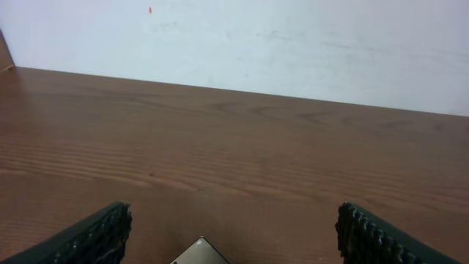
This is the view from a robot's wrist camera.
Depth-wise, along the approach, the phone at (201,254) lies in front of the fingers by 3.5 inches.
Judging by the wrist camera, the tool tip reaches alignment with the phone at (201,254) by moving down.
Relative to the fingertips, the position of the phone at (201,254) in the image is lower.
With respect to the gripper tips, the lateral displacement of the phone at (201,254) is 1.4 inches to the left.
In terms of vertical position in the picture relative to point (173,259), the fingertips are further up.
